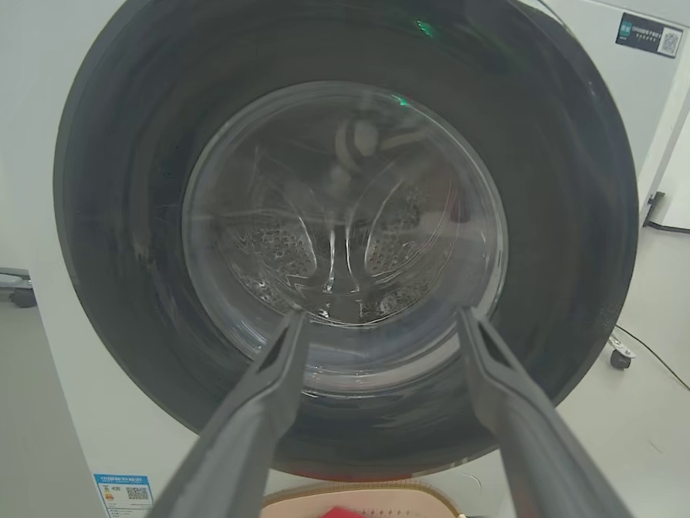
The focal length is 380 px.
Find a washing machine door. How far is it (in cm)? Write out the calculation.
Location: (113, 212)
Opposite edges: (59, 231), (637, 231)
Span in pixels = 637 - 59 = 578 px
Real span: about 45.0 cm
Depth = focal length * real span / span in pixels = 380 * 45.0 / 578 = 29.6 cm
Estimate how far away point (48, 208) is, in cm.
30.7
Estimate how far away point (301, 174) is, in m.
0.35
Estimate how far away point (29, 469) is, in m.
0.56
